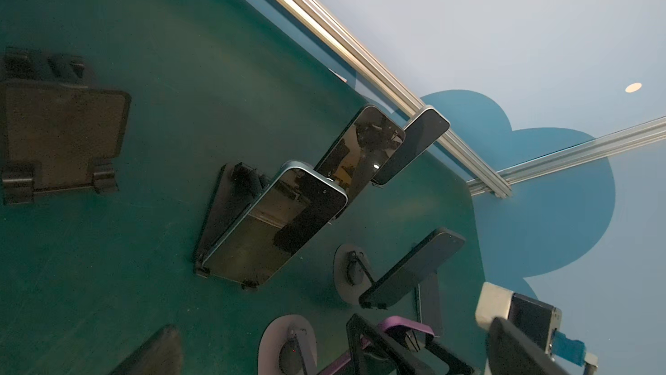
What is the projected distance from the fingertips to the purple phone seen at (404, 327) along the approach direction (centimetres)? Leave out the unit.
11.6
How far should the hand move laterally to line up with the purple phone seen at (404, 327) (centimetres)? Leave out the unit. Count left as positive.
-6.6
